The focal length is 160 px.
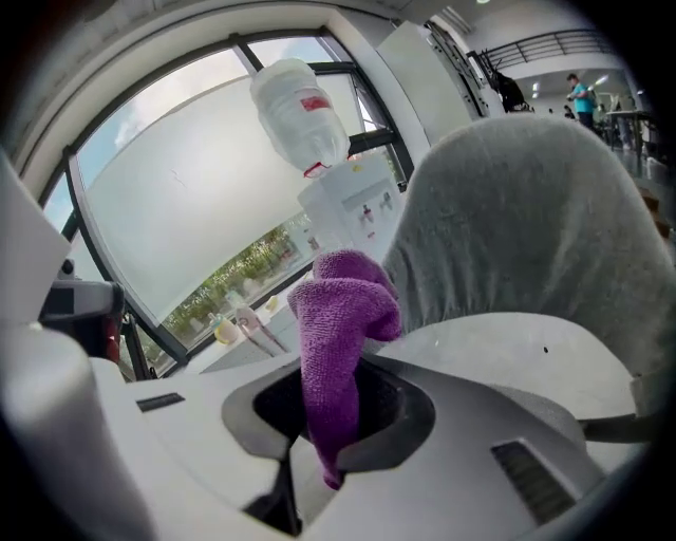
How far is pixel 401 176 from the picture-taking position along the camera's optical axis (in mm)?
1453

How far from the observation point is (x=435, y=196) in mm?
172

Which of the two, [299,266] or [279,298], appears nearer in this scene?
[279,298]

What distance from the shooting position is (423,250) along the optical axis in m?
0.203

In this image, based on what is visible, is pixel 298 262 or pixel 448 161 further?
pixel 298 262

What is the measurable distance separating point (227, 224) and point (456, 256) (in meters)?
1.198

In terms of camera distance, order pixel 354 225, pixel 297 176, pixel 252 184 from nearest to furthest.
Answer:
1. pixel 354 225
2. pixel 252 184
3. pixel 297 176

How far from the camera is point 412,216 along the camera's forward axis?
0.195 meters

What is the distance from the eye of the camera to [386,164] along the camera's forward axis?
52.0 cm

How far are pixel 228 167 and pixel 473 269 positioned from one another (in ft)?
4.347

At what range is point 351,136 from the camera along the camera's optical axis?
1050mm

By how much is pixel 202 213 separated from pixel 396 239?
3.918 feet

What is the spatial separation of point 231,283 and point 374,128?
186.9 centimetres

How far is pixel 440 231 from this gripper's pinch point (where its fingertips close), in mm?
200

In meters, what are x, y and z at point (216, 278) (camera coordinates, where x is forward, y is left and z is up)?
(1.003, 0.856, -0.035)

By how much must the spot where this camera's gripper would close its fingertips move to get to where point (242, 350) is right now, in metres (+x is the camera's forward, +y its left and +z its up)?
(0.721, 0.544, -0.408)

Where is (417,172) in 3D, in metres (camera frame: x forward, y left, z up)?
(0.176, -0.110, 0.133)

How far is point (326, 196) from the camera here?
18.20 inches

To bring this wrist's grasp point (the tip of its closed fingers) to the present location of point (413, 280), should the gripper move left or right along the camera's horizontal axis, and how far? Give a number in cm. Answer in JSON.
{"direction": "right", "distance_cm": 12.3}

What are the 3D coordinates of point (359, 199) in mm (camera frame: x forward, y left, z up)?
(503, -85, 249)

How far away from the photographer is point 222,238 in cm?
93.8

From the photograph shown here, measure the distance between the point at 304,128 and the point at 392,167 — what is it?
4.585ft

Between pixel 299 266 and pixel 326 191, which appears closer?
pixel 326 191

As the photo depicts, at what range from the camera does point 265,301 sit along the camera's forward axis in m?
1.115

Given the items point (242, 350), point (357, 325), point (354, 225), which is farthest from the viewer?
point (242, 350)

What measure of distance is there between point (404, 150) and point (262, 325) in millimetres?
1884

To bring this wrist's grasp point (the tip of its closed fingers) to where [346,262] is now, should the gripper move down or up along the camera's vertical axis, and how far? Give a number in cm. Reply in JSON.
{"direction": "up", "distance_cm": 5.9}
